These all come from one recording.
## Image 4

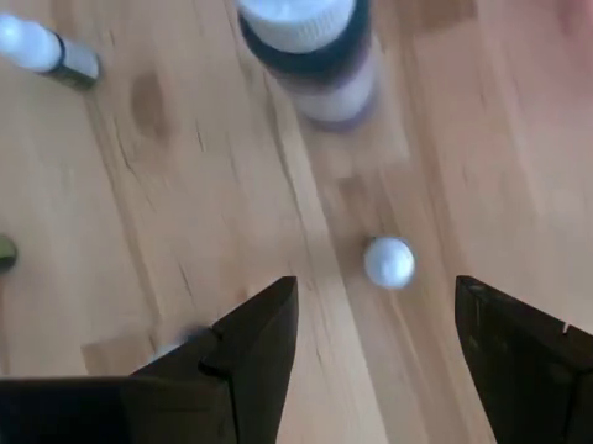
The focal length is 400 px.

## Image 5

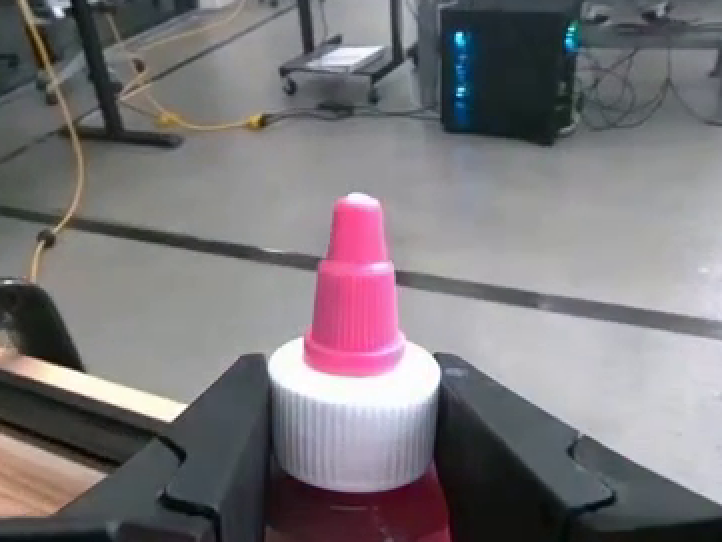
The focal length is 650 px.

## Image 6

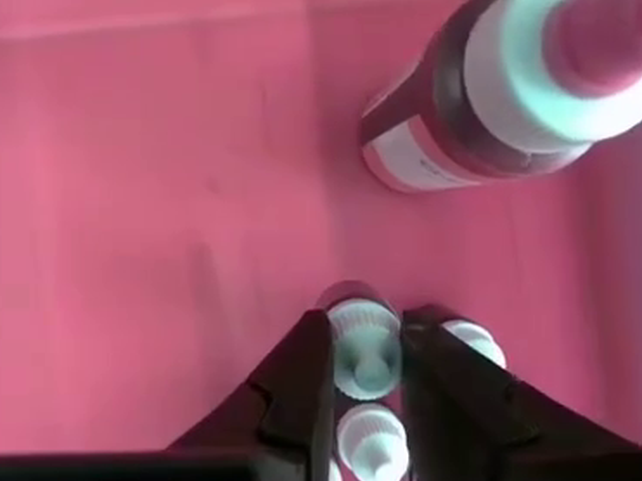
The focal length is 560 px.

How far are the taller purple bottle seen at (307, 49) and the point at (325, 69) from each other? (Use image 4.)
Around 0.010 m.

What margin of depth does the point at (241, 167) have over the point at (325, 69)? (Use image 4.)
Around 0.084 m.

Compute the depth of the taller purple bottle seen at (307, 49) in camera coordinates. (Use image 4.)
Around 0.095 m.

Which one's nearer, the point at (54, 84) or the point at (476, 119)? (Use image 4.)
The point at (476, 119).

